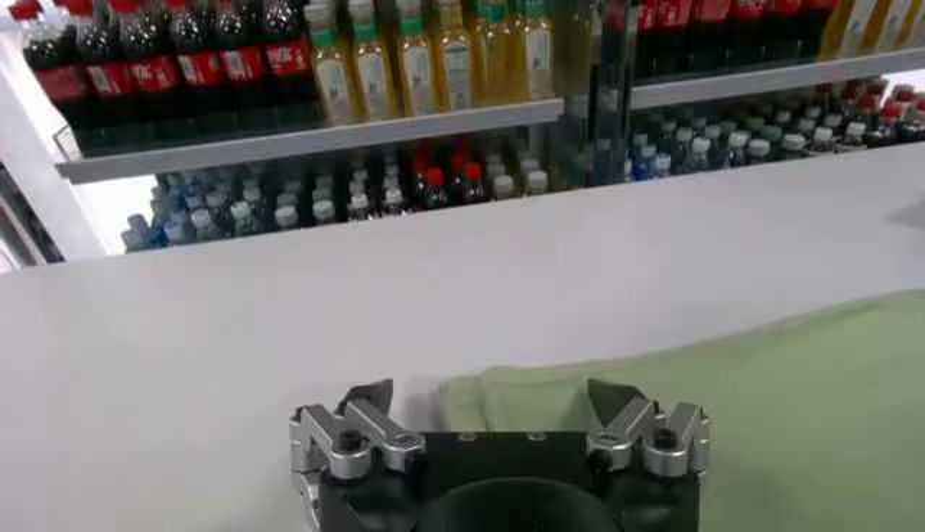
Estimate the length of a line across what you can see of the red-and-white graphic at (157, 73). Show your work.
True size ≈ 6.9 cm
Edges: (135, 78), (177, 70)
Size in pixels = sqrt((177 - 135)^2 + (78 - 70)^2) = 43 px
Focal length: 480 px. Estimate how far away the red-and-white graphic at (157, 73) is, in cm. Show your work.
Distance from the camera = focal length * true size / size in pixels = 480 * 6.9 / 43 = 77.0 cm
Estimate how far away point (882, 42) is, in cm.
93.7
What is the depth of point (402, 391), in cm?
24.3
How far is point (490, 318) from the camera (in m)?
0.283
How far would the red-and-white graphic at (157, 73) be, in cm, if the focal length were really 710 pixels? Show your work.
Distance from the camera = focal length * true size / size in pixels = 710 * 6.9 / 43 = 113.9 cm
